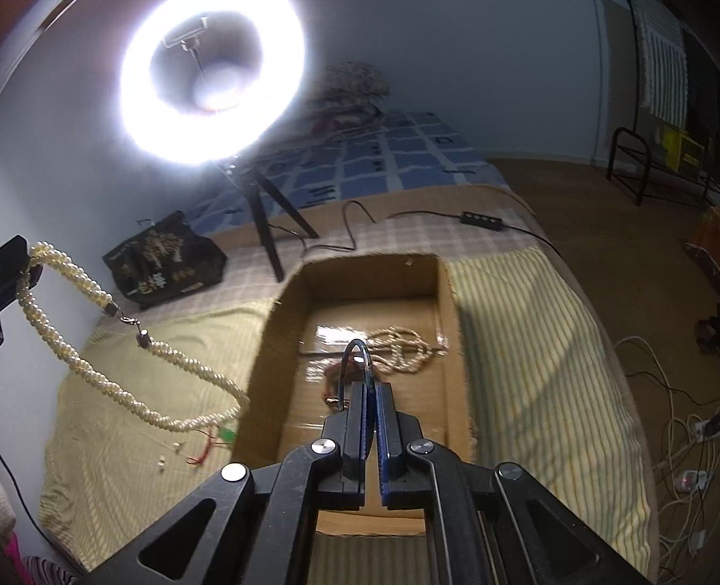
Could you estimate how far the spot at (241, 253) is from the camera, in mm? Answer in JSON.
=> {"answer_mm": 520}
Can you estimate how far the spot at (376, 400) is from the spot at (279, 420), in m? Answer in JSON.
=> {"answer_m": 0.19}
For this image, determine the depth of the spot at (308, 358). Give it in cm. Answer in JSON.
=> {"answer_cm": 31}
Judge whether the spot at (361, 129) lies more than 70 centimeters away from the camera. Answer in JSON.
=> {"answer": true}
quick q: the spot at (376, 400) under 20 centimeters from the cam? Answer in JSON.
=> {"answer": true}
